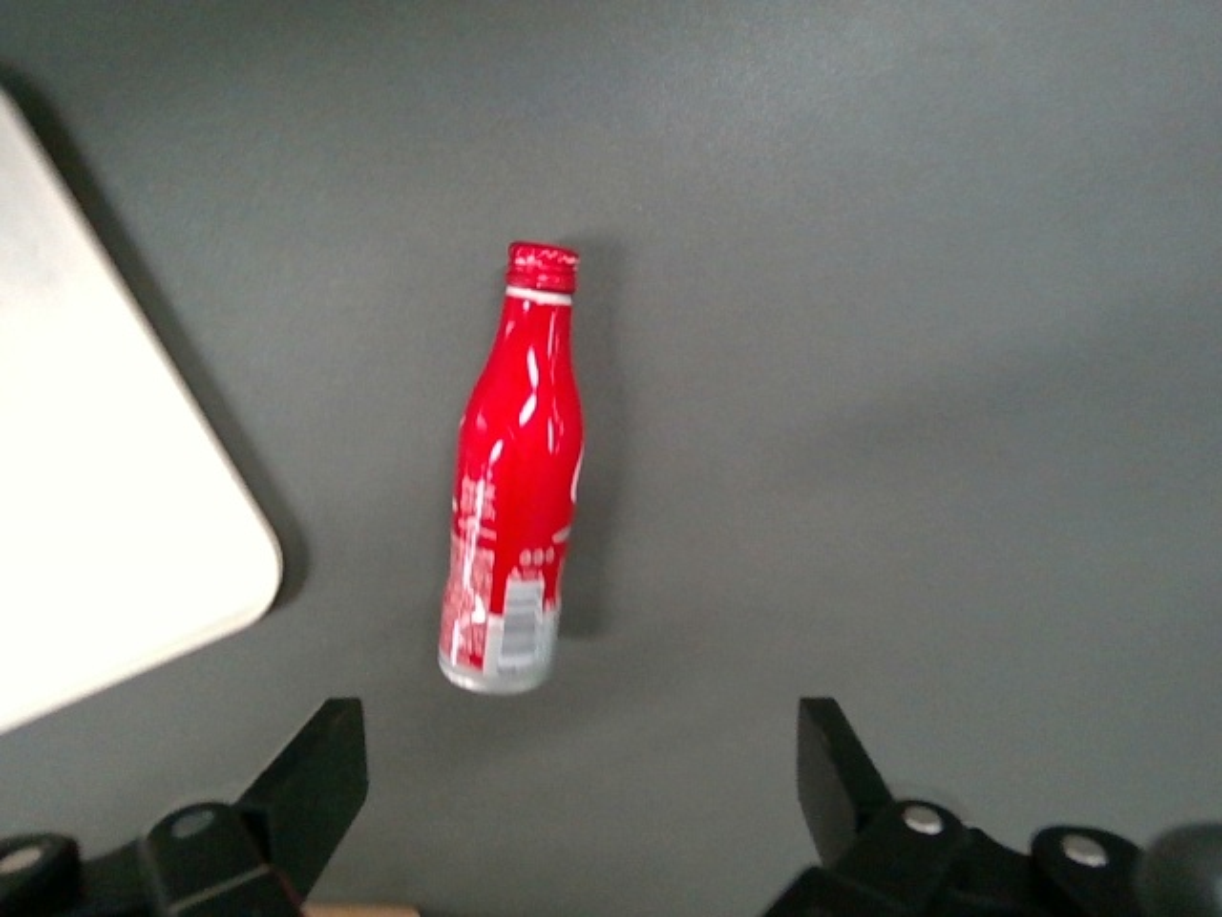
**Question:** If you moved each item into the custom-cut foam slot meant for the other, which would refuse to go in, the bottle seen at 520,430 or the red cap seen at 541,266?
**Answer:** the bottle

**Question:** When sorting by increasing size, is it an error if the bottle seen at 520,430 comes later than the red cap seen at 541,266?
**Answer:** no

